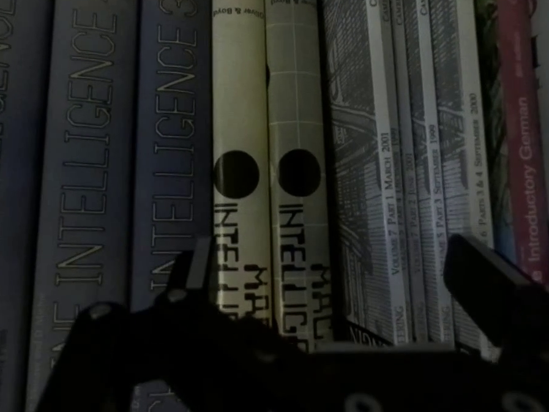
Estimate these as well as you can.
d(the surface at (150,162), the journals located at (410,166)) (centimetres) ... 11.6
the surface at (300,130) depth estimate (centimetres) ... 20.7
the journals located at (410,166) depth value (centimetres) ... 18.4
lens-to-surface at (410,120) distance (centimetres) ... 18.5
distance the surface at (338,33) to the surface at (459,2) (centimetres) ... 5.4
depth excess of the surface at (338,33) over the surface at (459,2) (centimetres) ... 3.2
camera depth of the surface at (150,162) (centimetres) ... 19.2
